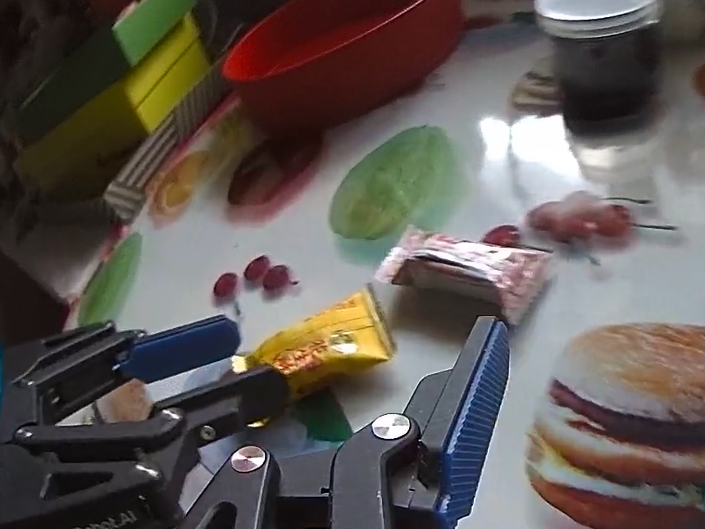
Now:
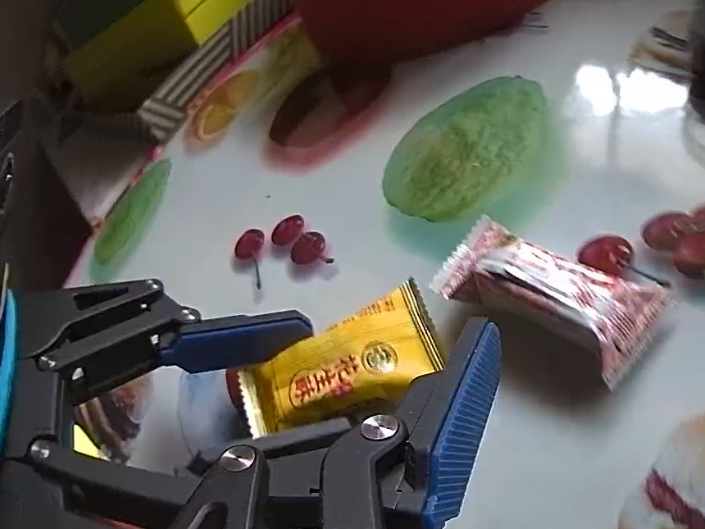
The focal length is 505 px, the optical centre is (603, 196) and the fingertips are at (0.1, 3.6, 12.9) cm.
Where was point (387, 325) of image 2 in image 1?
[349, 317]
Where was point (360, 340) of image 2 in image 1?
[328, 328]
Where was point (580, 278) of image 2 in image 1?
[482, 251]
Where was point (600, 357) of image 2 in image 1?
[500, 303]
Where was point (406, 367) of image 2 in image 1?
[366, 349]
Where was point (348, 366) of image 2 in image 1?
[319, 347]
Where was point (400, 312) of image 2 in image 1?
[360, 308]
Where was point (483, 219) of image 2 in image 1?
[409, 228]
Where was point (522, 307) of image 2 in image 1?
[442, 278]
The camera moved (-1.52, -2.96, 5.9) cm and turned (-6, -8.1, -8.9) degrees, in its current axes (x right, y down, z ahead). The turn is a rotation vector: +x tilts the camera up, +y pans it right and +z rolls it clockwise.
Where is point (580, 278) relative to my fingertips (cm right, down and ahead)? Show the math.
Match in image 1: (482, 251)
Lens distortion: small
Without the rotation = (482, 251) rotated by (6, 8.1, 8.9) degrees = (553, 184)
Parallax in y = 184 - 278 = -94 px
Pixels from centre = 184 - 196 = -12 px
Depth = (focal length × move down - pixels from centre × move ahead) / parallax = (505 × (-2.96) - (-12) × 5.9) / (-94) = (-1494.8 - (-70.8)) / (-94) = -1424 / (-94) = 15.1 cm
Right of the camera = (x - centre x) × depth / focal length = (580 - 603) × 15.1 / 505 = -0.7 cm
Down from the camera = (y - centre y) × depth / focal length = (278 - 196) × 15.1 / 505 = 2.5 cm
From the fingertips = (right, down, depth) - fingertips = (-0.7, 2.5, 15.1) - (0.1, 3.6, 12.9) = (-0.8, -1.1, 2.2) cm
Between the fingers? no
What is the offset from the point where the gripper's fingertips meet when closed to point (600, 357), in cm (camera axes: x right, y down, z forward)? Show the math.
Match in image 1: (500, 303)
Lens distortion: small
Without the rotation = (500, 303) rotated by (6, 8.1, 8.9) degrees = (563, 236)
Parallax in y = 236 - 357 = -121 px
Pixels from centre = 236 - 196 = 40 px
Depth = (focal length × move down - pixels from centre × move ahead) / parallax = (505 × (-2.96) - 40 × 5.9) / (-121) = (-1494.8 - 236) / (-121) = -1730.8 / (-121) = 14.3 cm
Right of the camera = (x - centre x) × depth / focal length = (600 - 603) × 14.3 / 505 = -0.1 cm
Down from the camera = (y - centre y) × depth / focal length = (357 - 196) × 14.3 / 505 = 4.6 cm
From the fingertips = (right, down, depth) - fingertips = (-0.1, 4.6, 14.3) - (0.1, 3.6, 12.9) = (-0.2, 1.0, 1.4) cm
Between the fingers? maybe
